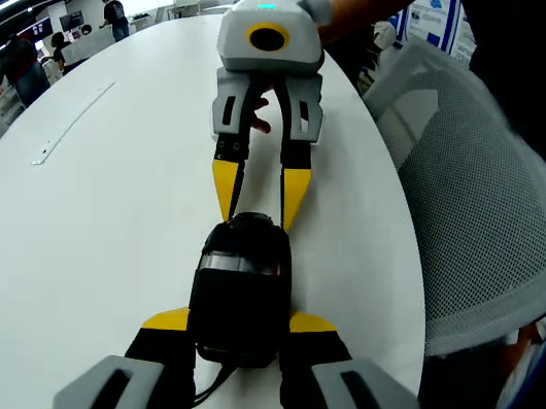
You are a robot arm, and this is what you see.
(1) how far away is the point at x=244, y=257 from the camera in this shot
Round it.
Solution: 4 in
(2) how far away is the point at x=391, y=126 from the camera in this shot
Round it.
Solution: 14 in
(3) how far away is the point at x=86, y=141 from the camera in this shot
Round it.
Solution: 10 in
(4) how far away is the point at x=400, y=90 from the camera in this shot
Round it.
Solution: 13 in
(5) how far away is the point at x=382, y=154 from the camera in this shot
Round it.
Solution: 11 in
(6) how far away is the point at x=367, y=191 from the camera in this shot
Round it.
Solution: 9 in
